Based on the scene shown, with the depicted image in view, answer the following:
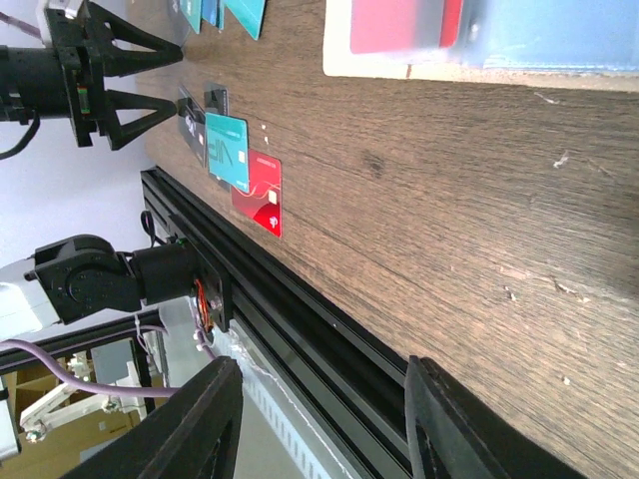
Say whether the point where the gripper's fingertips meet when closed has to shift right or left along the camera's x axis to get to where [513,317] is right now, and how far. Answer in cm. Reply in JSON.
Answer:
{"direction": "right", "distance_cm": 6.6}

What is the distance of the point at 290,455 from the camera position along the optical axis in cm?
32.8

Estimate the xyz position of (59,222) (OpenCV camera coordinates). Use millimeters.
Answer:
(-422, -28, 631)

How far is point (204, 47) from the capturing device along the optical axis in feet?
1.050

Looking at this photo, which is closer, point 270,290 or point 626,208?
point 626,208

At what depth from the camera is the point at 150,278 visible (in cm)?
40.5

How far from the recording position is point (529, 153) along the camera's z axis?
0.388 feet

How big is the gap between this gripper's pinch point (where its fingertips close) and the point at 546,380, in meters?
0.082

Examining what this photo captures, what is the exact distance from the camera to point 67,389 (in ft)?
3.918

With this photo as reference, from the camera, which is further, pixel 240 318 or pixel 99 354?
pixel 99 354

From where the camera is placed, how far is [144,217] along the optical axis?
1.719 feet

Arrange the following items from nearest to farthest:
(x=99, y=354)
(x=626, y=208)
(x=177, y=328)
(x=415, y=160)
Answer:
1. (x=626, y=208)
2. (x=415, y=160)
3. (x=177, y=328)
4. (x=99, y=354)

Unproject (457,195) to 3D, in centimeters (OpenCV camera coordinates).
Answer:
(5.2, -1.6, 14.3)

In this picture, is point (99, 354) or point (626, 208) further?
point (99, 354)

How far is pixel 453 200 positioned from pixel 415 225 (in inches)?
0.89

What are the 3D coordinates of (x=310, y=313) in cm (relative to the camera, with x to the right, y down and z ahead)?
(-0.5, 5.3, 27.6)

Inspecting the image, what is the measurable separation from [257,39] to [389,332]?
19.4cm

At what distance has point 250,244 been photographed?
0.338m

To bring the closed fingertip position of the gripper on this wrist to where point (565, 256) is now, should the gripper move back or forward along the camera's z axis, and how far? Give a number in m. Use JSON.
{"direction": "forward", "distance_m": 0.020}

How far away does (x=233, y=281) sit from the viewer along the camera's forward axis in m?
0.373

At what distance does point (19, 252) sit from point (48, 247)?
315 mm

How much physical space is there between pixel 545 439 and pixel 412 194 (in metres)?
0.100

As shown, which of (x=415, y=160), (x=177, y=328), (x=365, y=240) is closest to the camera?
(x=415, y=160)

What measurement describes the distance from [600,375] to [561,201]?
0.174 ft

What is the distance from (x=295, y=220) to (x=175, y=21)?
0.258 m

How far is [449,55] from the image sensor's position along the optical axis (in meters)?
0.125

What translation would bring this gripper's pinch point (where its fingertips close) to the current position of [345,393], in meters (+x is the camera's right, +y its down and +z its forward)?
(0.015, 0.058, 0.138)
